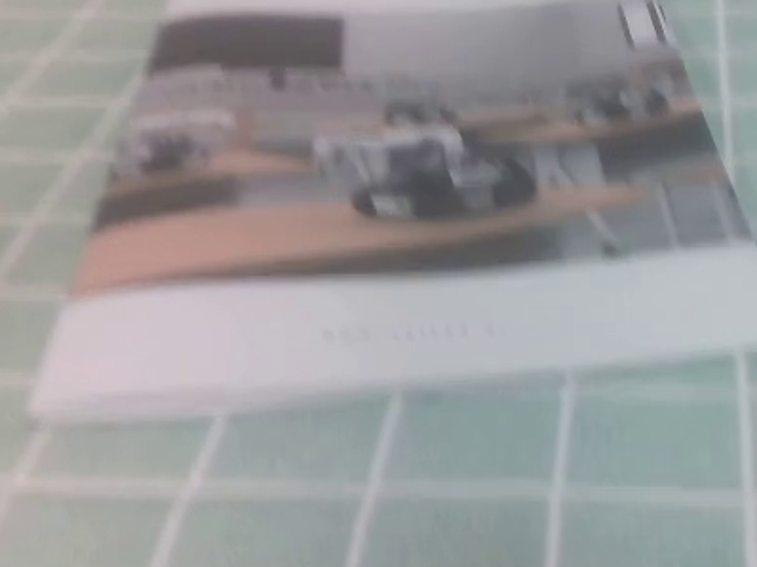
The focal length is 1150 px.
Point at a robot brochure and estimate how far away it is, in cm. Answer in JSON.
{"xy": [396, 175], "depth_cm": 39.0}
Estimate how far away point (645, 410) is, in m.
0.307
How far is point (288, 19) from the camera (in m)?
0.480
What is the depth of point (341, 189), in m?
0.384
